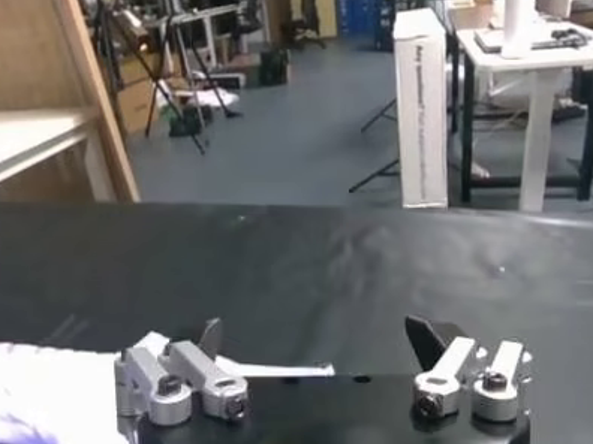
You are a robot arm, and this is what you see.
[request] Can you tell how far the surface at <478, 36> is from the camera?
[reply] It's about 1.362 m away.
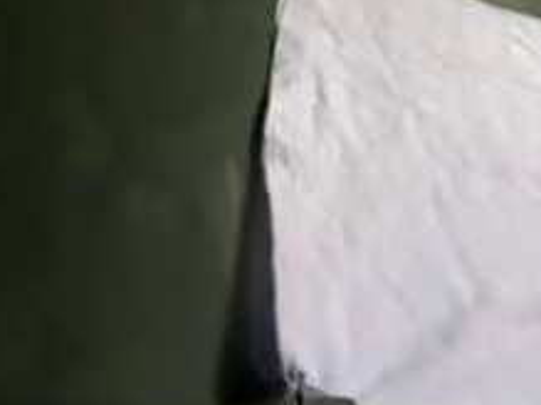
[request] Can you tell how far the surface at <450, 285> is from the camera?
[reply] It's about 0.309 m away.
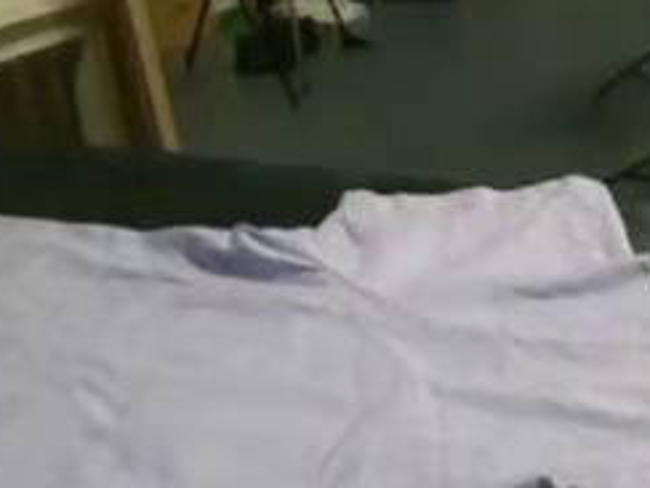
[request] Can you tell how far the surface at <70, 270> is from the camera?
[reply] It's about 0.461 m away.
